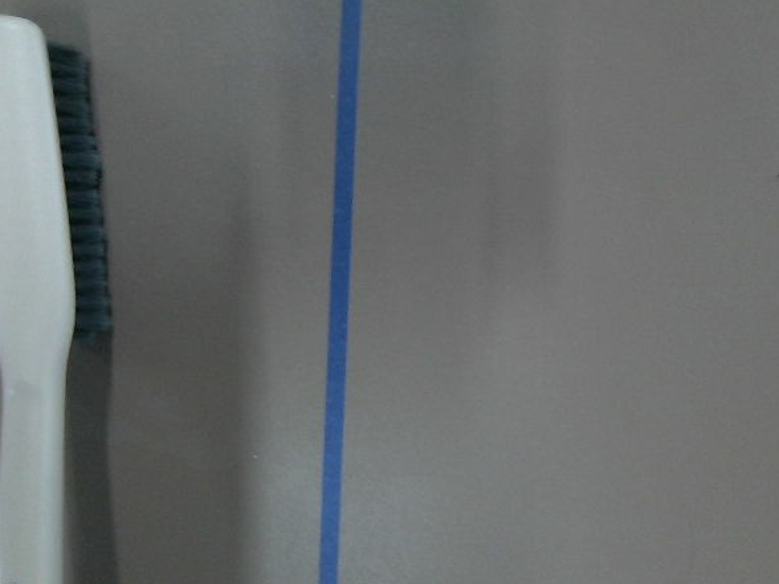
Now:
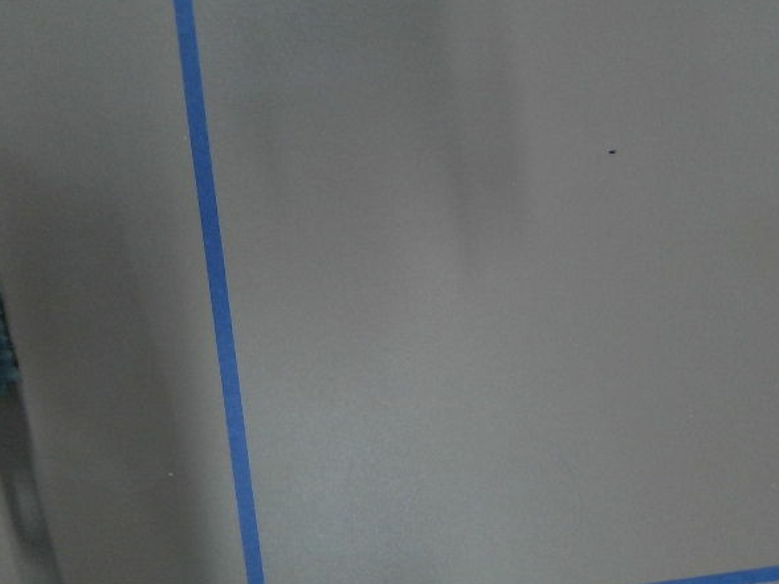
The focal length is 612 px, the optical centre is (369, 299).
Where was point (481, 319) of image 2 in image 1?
[615, 337]
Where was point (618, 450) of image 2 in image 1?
[740, 502]
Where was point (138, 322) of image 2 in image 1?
[248, 286]
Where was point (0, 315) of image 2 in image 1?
[103, 258]
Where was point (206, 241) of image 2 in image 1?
[335, 210]
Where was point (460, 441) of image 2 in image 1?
[572, 467]
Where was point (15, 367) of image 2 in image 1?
[108, 316]
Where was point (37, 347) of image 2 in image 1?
[136, 297]
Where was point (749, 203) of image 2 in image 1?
out of view
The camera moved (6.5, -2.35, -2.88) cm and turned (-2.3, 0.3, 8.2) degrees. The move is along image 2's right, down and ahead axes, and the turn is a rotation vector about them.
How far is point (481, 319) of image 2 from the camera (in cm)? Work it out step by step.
In image 1: (615, 337)
Lens distortion: small
Corrected for the turn = (615, 337) rotated by (2.3, -0.3, -8.2) degrees = (612, 277)
Parallax in x = 612 − 481 = 131 px
Pixels from centre = 612 − 369 = 243 px
Depth = (focal length × move right − pixels from centre × move ahead) / parallax = (612 × 6.5 − 243 × (-2.88)) / 131 = (3978 − (-699.84)) / 131 = 4677.84 / 131 = 35.7 cm
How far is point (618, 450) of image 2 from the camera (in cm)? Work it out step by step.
In image 1: (740, 502)
Lens distortion: small
Corrected for the turn = (740, 502) rotated by (2.3, -0.3, -8.2) degrees = (755, 421)
Parallax in x = 755 − 618 = 137 px
Pixels from centre = 755 − 369 = 386 px
Depth = (focal length × move right − pixels from centre × move ahead) / parallax = (612 × 6.5 − 386 × (-2.88)) / 137 = (3978 − (-1111.68)) / 137 = 5089.68 / 137 = 37.2 cm
